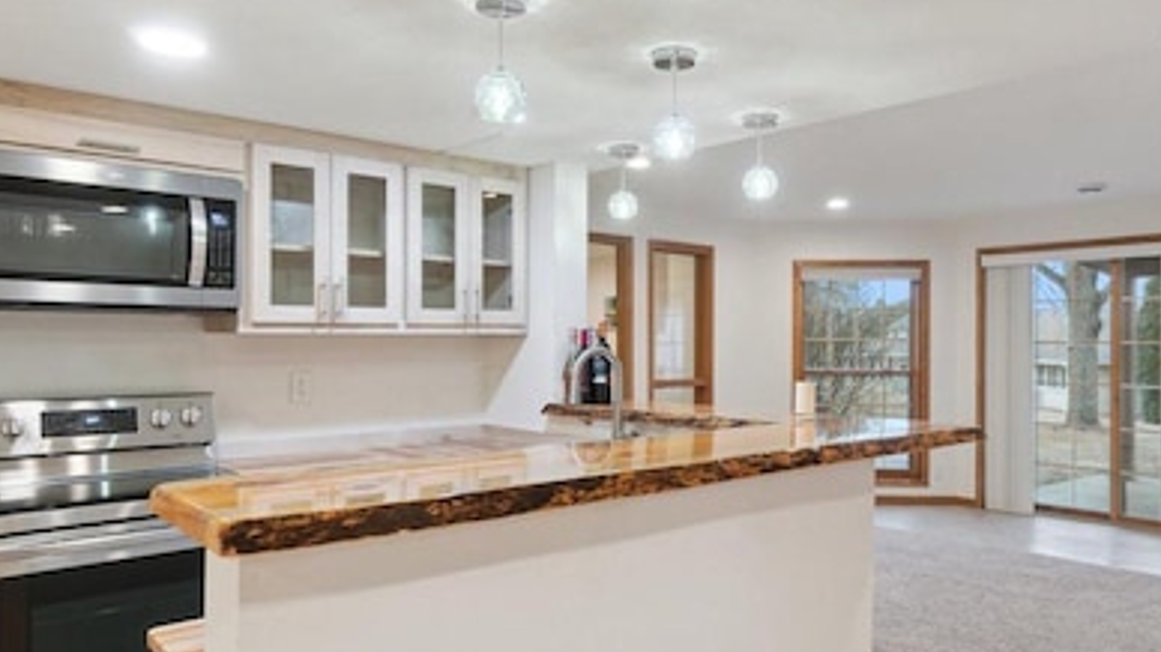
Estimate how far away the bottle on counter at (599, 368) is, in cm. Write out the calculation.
Opposite edges: (597, 331), (595, 405)
Real size ≈ 30.8 cm
Size in the image = √((597 - 595)² + (405 - 331)²) = 74 px
Focal length ≈ 870 px
Distance from the camera = focal length · real size / size in the image = 870 · 30.8 / 74 = 362.1 cm
